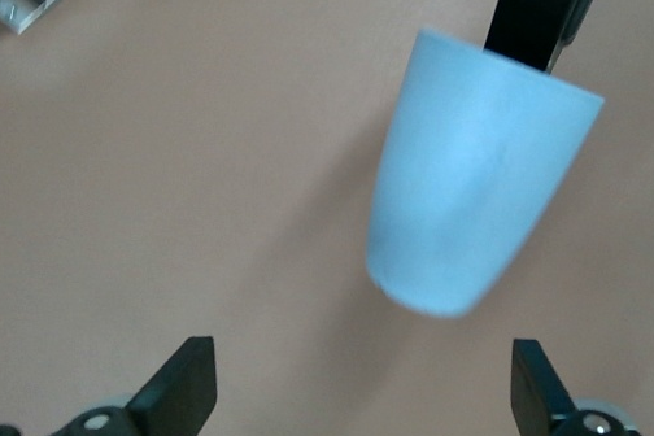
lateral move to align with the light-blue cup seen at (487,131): 5 cm right
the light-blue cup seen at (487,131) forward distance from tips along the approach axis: 7 cm
